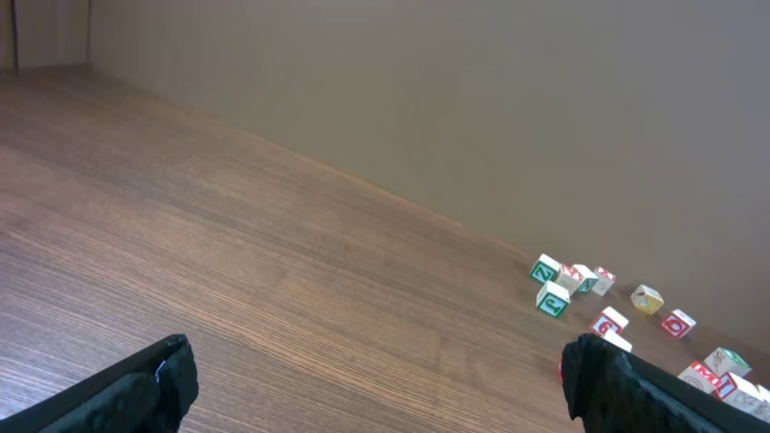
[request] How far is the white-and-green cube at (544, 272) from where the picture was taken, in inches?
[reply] 22.2 inches.
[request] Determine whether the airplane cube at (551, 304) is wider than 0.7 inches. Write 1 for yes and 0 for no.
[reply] 1
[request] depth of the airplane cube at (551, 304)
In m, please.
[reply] Looks like 0.495 meters.
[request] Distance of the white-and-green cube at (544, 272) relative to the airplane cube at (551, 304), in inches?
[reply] Looks like 3.1 inches.
